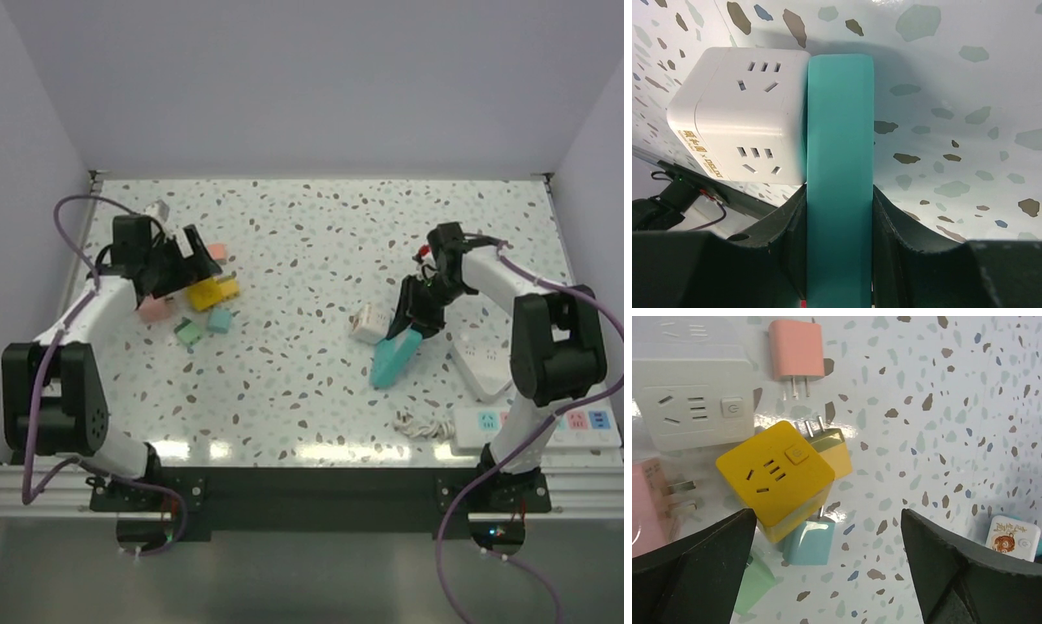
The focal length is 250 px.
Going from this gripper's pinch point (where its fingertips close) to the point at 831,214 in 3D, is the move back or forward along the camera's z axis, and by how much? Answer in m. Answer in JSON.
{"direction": "back", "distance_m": 0.036}

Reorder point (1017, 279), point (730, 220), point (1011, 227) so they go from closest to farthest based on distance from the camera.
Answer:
point (1017, 279) → point (1011, 227) → point (730, 220)

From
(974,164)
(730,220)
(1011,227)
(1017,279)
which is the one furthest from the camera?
(730,220)

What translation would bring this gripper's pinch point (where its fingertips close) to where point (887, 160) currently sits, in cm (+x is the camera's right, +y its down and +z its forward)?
(3.6, -1.6, 3.9)

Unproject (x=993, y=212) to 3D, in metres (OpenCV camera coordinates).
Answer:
(0.107, 0.038, 0.177)

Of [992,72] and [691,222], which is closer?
[992,72]

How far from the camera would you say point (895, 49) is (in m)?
0.120

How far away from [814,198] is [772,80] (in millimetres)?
57

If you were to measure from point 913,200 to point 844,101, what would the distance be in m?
0.134

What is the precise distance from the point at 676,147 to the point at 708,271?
19.06 inches

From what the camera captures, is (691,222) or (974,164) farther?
(691,222)

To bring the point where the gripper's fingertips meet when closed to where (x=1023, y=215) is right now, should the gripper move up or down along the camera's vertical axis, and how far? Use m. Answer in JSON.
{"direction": "down", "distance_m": 0.020}

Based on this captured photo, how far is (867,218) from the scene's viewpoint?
11.2cm

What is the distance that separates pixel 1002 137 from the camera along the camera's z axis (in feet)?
0.424

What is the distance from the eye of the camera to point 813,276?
0.114 m

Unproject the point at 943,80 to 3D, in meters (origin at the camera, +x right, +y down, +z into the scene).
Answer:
(0.049, -0.037, 0.120)

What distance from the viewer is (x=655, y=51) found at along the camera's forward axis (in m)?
0.223

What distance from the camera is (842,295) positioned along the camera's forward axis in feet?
0.372

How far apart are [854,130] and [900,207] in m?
0.142

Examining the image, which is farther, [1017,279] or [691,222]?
[691,222]

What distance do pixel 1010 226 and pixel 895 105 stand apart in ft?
0.414

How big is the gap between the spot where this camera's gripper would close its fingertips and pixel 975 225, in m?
0.124

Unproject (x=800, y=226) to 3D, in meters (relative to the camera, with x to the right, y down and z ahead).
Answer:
(-0.017, 0.028, 0.103)

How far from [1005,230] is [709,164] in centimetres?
20.5

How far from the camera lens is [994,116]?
0.400 ft

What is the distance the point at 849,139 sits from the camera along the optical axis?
0.367ft

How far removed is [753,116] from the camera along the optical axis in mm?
103
